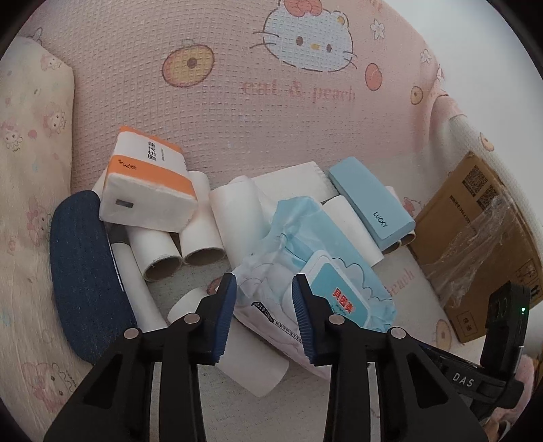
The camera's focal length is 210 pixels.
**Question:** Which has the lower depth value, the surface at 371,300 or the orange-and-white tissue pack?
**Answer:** The orange-and-white tissue pack.

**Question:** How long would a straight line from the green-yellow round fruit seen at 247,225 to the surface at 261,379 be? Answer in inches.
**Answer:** Not in view.

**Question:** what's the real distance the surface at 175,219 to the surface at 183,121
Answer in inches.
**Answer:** 5.7 inches.

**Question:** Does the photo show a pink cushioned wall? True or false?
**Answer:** True.

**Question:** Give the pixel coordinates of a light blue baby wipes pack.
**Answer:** 339,272

